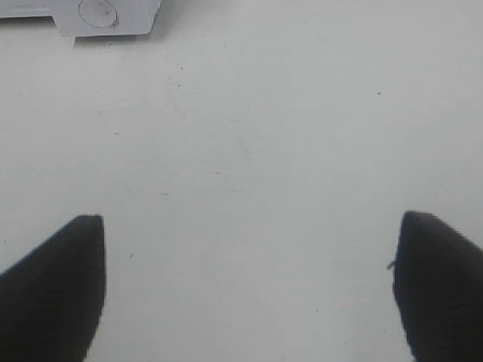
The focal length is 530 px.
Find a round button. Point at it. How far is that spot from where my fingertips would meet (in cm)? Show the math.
Where the fingertips would meet: at (250, 252), depth ≈ 12.0 cm
Round button: at (96, 12), depth ≈ 51.6 cm
Ahead = object depth - fingertip depth = 51.6 - 12.0 = 39.6 cm
Right of the fingertips ≈ -14.8 cm
Down from the fingertips ≈ -12.8 cm
Total distance = √(ahead² + right² + down²) = √(39.6² + (-14.8)² + (-12.8)²) = 44.2 cm
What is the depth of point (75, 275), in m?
0.100
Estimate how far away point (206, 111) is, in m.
0.482
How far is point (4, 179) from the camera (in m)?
0.448
